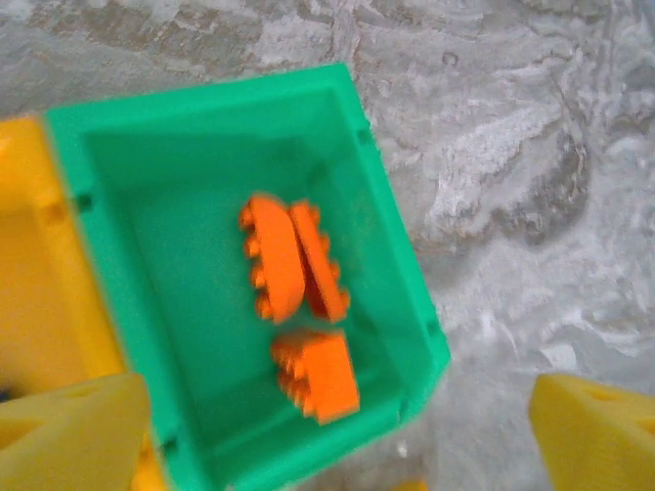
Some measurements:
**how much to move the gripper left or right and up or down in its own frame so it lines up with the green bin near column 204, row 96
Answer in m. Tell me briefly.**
Shift 0.052 metres left and 0.057 metres up.

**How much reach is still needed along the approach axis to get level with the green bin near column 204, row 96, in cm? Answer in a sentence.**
Projected onto the approach axis, the distance from the fingertips to the green bin near column 204, row 96 comes to 9.6 centimetres.

